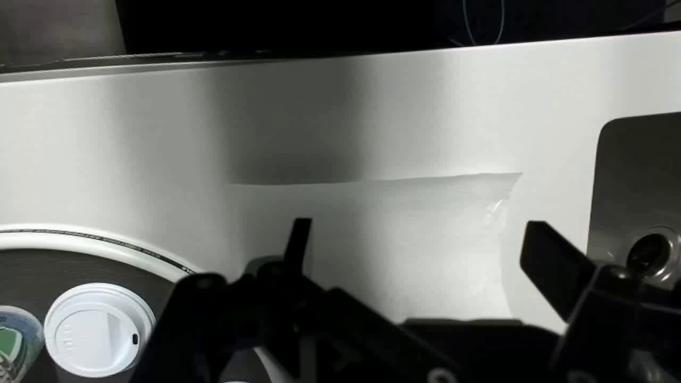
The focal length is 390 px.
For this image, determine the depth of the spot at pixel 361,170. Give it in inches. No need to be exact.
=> 15 inches.
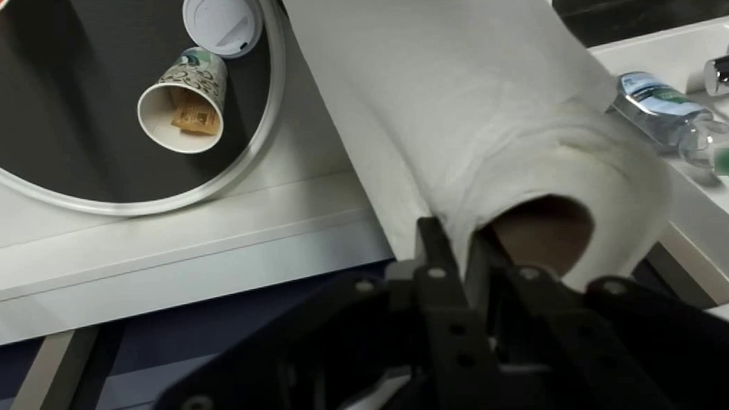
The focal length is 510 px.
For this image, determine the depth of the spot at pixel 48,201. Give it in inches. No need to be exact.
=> 28 inches.
